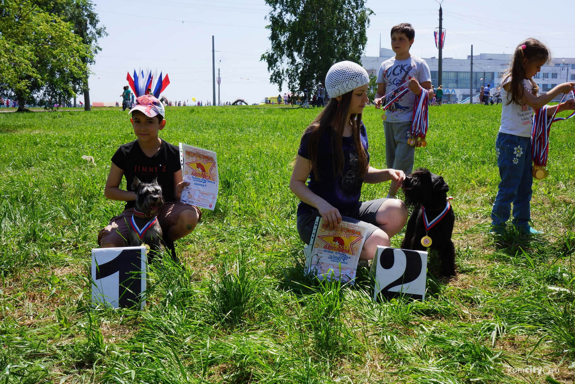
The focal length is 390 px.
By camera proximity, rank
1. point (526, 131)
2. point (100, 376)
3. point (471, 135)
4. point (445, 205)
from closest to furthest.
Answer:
1. point (100, 376)
2. point (445, 205)
3. point (526, 131)
4. point (471, 135)

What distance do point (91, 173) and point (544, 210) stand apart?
6523 millimetres

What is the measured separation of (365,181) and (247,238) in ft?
4.50

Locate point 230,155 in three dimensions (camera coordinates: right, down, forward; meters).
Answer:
(-1.19, -0.77, 8.20)

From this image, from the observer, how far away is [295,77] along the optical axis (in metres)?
40.9

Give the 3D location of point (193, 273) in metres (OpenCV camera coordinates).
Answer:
(-0.81, 0.70, 3.36)

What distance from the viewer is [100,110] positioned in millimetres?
38125

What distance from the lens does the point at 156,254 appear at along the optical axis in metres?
3.30

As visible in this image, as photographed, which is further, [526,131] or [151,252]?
[526,131]

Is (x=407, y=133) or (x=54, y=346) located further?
(x=407, y=133)

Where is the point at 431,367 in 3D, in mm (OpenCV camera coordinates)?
(762, 926, 2059)

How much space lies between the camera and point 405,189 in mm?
3303

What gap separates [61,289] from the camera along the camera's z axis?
3.06 m

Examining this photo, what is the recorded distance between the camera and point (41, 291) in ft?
10.0

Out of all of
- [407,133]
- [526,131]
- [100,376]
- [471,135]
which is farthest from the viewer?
[471,135]

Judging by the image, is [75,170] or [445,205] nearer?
[445,205]

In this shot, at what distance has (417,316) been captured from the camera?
8.79 ft

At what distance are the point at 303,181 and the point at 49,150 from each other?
7808mm

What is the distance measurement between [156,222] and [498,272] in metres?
2.92

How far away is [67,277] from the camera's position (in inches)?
127

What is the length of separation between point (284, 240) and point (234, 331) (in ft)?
5.43

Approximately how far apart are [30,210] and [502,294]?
15.5 ft

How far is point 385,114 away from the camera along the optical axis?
16.4ft
